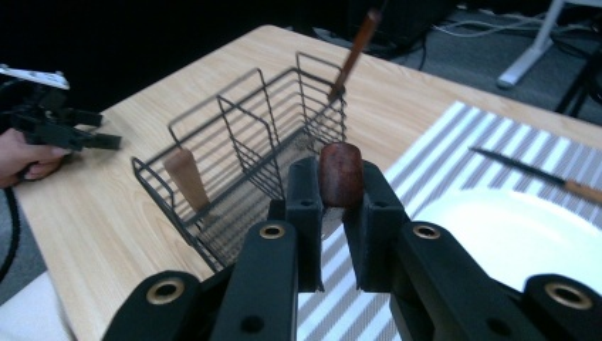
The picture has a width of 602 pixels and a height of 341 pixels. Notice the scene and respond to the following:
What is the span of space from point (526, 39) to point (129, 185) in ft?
6.870

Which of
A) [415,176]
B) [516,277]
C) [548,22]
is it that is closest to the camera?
[516,277]

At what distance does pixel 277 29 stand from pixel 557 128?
23.08 inches

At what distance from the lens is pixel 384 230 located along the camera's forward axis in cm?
7.7

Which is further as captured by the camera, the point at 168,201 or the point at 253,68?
the point at 253,68

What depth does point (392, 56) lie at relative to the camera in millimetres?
1737

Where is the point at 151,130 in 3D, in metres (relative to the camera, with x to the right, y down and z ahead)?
(-0.256, -0.069, 0.527)

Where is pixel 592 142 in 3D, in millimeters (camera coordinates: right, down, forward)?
(369, -35, 388)

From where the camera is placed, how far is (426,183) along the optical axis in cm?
37.9

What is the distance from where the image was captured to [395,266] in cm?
7.6

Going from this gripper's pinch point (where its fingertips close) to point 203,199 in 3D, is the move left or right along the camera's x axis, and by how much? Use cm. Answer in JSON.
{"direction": "left", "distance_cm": 8.1}

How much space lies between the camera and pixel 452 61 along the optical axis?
164.3 centimetres

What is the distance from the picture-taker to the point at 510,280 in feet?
0.947

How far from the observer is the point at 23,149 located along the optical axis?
436 millimetres

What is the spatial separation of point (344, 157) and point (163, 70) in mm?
991

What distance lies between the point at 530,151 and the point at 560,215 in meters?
0.111

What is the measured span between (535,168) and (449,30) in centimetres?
182.4

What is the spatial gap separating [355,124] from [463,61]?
1.488 meters

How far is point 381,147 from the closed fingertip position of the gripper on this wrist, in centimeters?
33.7

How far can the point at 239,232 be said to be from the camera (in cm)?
36.4

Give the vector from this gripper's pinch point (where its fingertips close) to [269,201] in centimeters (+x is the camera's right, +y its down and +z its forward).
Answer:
(-4.8, 3.2, 27.6)

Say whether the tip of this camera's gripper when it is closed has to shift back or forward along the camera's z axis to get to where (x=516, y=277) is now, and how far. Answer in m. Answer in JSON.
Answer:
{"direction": "forward", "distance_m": 0.177}

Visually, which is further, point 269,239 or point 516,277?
point 516,277

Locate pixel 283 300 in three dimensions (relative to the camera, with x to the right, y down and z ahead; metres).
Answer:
(-0.003, 0.022, 0.051)

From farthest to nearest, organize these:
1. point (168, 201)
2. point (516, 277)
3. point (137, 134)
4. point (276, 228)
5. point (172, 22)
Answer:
point (172, 22) > point (137, 134) > point (168, 201) > point (516, 277) > point (276, 228)

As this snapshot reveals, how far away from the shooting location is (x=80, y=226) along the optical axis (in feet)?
1.325
